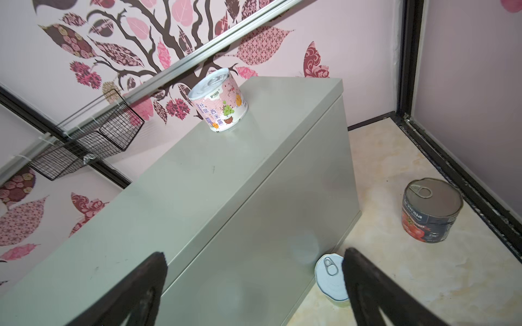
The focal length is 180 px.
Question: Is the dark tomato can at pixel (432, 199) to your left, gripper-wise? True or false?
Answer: False.

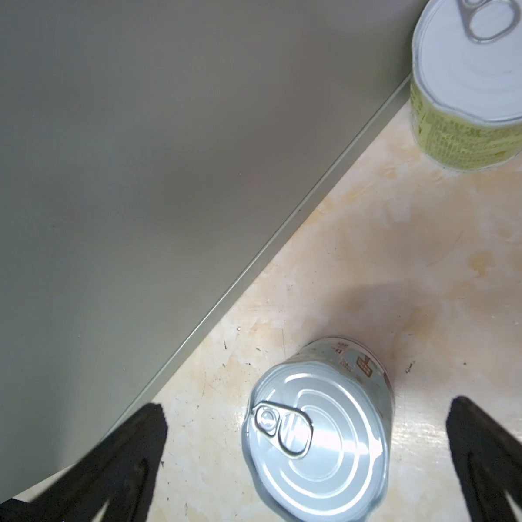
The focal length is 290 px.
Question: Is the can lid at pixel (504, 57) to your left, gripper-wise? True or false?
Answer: False.

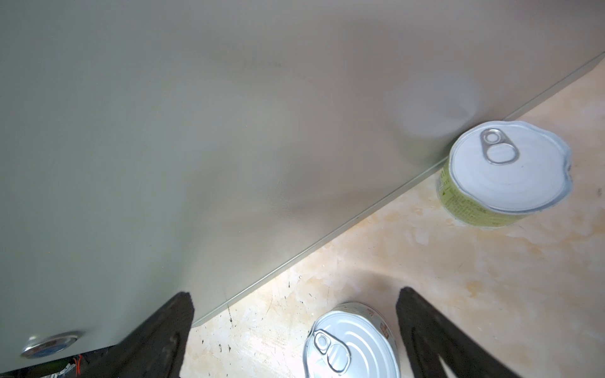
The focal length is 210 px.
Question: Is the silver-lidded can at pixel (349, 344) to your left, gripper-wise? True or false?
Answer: False.

